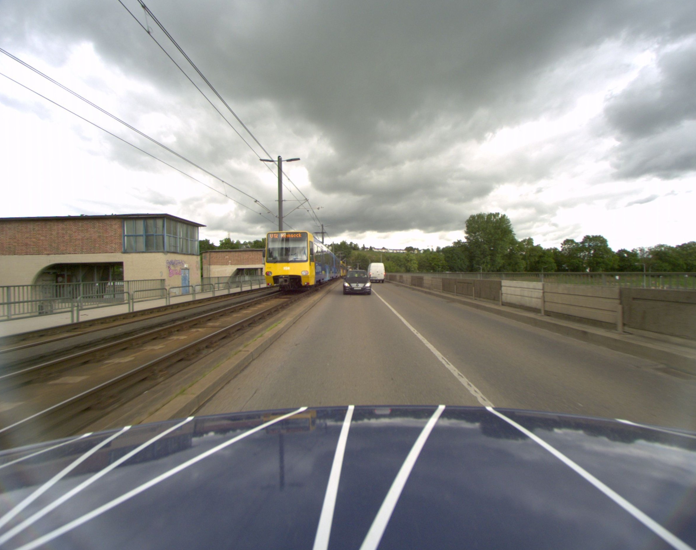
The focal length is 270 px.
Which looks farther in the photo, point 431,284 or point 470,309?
point 431,284

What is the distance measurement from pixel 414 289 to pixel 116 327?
1750 centimetres

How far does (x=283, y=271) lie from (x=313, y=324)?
21.9 ft

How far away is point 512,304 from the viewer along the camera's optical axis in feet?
28.6

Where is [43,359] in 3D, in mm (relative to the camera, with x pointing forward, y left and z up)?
(4524, 5007, -1394)

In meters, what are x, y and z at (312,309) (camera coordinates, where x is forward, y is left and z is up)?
(11.25, 1.48, -1.45)

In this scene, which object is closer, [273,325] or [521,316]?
[273,325]

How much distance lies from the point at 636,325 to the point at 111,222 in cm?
2470

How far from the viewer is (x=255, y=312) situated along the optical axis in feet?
34.4

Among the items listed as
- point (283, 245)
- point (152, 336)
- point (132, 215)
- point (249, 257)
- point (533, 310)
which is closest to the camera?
point (152, 336)

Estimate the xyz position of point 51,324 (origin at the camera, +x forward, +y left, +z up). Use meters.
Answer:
(9.47, 10.24, -1.72)

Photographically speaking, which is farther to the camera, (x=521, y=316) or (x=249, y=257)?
(x=249, y=257)

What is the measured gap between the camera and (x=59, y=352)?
193 inches

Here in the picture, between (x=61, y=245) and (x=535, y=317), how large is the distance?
2633cm

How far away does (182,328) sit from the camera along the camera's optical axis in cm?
681

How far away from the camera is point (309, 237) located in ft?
48.7

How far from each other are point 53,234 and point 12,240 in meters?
2.80

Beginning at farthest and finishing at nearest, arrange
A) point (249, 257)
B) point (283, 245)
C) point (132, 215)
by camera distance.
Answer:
point (249, 257), point (132, 215), point (283, 245)

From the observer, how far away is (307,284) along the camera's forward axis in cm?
1470

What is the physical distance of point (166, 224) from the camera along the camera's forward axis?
17861 millimetres

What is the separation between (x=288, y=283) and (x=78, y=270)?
18.2 m

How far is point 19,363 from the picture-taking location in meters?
4.31

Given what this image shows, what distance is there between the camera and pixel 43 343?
654cm
